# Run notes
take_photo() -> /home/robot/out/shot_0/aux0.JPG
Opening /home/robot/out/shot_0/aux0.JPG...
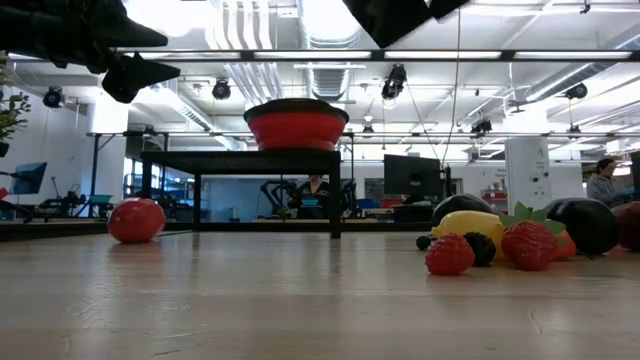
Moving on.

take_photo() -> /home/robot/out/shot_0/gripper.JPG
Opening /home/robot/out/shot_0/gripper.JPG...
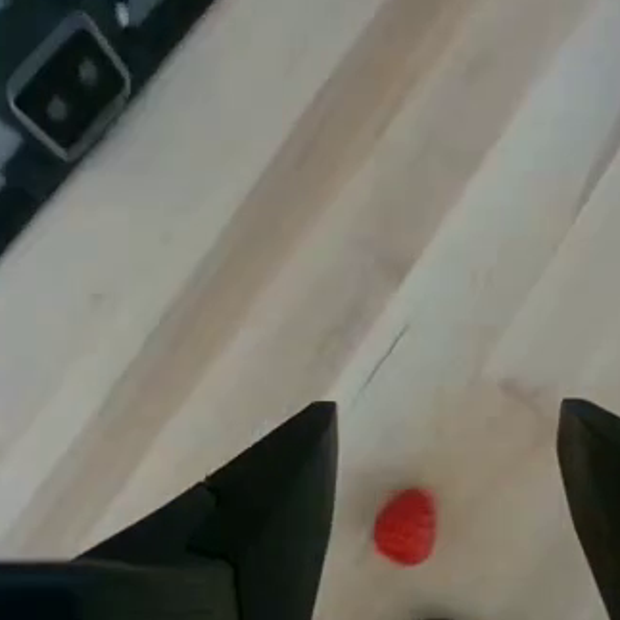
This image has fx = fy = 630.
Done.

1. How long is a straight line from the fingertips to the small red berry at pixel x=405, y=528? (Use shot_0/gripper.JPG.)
135 millimetres.
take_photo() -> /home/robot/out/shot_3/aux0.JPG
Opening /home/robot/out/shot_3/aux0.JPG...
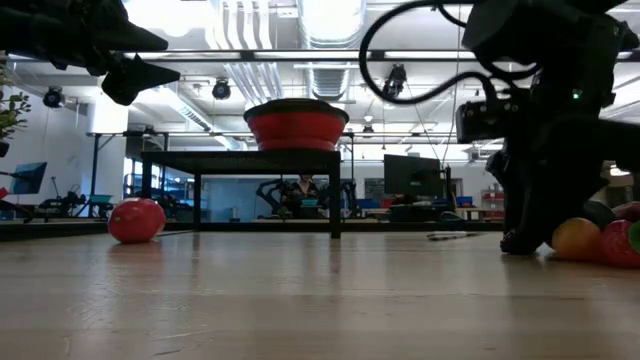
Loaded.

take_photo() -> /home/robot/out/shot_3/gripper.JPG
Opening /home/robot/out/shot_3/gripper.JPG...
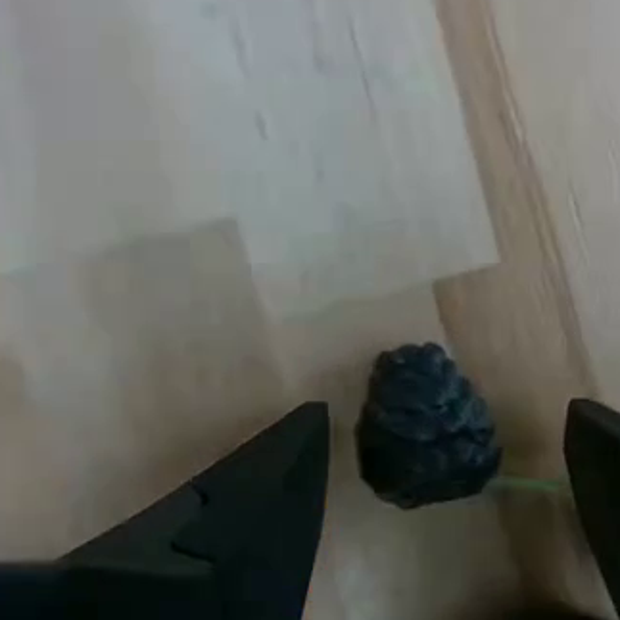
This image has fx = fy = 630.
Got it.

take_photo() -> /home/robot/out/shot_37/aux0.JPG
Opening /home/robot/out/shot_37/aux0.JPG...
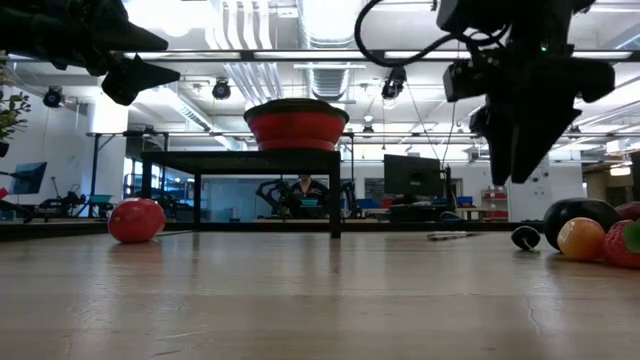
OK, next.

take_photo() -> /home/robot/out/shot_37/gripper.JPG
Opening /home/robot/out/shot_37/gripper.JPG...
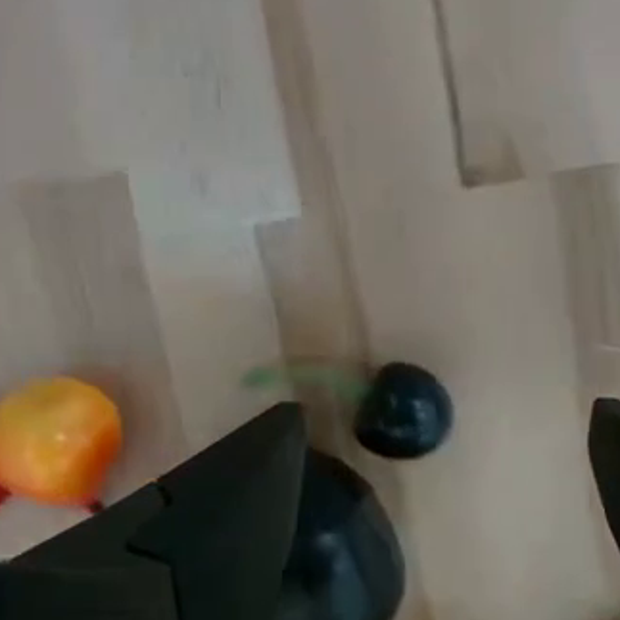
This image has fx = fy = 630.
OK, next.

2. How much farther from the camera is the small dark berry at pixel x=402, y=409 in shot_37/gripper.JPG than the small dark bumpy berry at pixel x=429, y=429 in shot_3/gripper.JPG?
54 millimetres.
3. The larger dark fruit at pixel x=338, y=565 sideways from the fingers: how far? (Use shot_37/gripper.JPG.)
Left by 25 millimetres.
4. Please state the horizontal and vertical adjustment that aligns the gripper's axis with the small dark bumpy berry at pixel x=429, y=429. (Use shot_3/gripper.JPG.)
Left by 6 millimetres and up by 6 millimetres.
